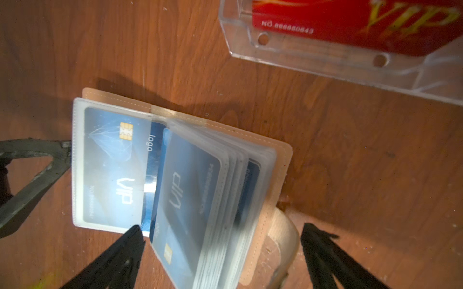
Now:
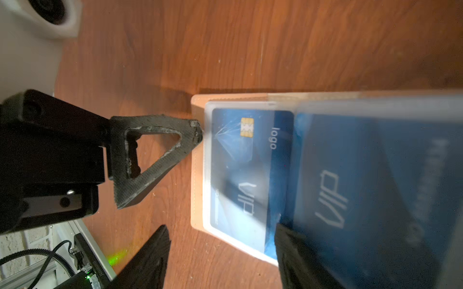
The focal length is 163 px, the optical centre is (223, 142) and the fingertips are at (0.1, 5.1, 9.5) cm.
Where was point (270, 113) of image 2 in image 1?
[147, 123]
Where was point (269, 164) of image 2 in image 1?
[146, 163]
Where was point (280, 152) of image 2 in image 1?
[155, 154]
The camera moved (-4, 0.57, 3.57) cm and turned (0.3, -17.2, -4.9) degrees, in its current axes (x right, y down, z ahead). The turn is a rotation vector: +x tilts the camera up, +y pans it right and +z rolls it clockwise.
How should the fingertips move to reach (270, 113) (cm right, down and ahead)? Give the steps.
Same point in image 1: (147, 123)
Lens distortion: small
With the camera's turn undone = (147, 123) rotated by (-0.3, 17.2, 4.9) degrees = (202, 122)
Shift in x = 202 − 270 = -68 px
Pixels from centre = 202 − 223 = -21 px
Depth = (focal length × move right − pixels from centre × move ahead) ÷ shift = (163 × (-4) − (-21) × 3.57) ÷ (-68) = (-652 − (-74.97)) ÷ (-68) = -577.03 ÷ (-68) = 8.5 cm
Right of the camera = (x − centre x) × depth ÷ focal length = (270 − 223) × 8.5 ÷ 163 = 2.5 cm
Down from the camera = (y − centre y) × depth ÷ focal length = (113 − 142) × 8.5 ÷ 163 = -1.5 cm
From the fingertips = (right, down, depth) − fingertips = (2.5, -1.5, 8.5) − (0.1, 5.1, 9.5) = (2.4, -6.6, -1.0) cm
Would the fingertips close on that exact spot? no
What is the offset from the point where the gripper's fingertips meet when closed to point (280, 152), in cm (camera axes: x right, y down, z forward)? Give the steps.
Same point in image 1: (155, 154)
Lens distortion: small
With the camera's turn undone = (155, 154) rotated by (-0.3, 17.2, 4.9) degrees = (207, 151)
Shift in x = 207 − 280 = -73 px
Pixels from centre = 207 − 223 = -16 px
Depth = (focal length × move right − pixels from centre × move ahead) ÷ shift = (163 × (-4) − (-16) × 3.57) ÷ (-73) = (-652 − (-57.12)) ÷ (-73) = -594.88 ÷ (-73) = 8.1 cm
Right of the camera = (x − centre x) × depth ÷ focal length = (280 − 223) × 8.1 ÷ 163 = 2.8 cm
Down from the camera = (y − centre y) × depth ÷ focal length = (152 − 142) × 8.1 ÷ 163 = 0.5 cm
From the fingertips = (right, down, depth) − fingertips = (2.8, 0.5, 8.1) − (0.1, 5.1, 9.5) = (2.7, -4.6, -1.4) cm
Would the fingertips close on that exact spot? no
